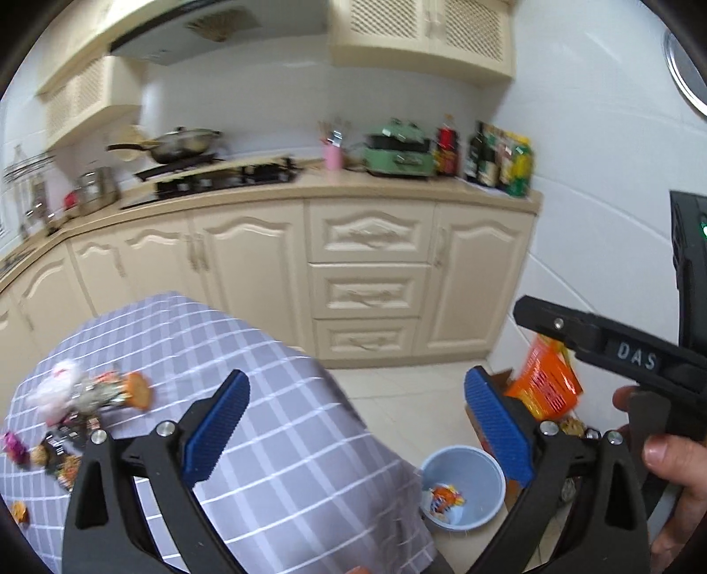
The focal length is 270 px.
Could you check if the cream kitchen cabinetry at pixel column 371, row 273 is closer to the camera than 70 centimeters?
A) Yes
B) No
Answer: B
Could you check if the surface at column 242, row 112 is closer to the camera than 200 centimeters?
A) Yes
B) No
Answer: A
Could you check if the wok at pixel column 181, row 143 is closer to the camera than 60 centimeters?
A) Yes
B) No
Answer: B
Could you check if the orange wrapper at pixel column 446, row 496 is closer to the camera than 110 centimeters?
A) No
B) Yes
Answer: B
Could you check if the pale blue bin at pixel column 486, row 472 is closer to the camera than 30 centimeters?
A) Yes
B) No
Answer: B
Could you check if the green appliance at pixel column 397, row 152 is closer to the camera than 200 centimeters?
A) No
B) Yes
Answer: B
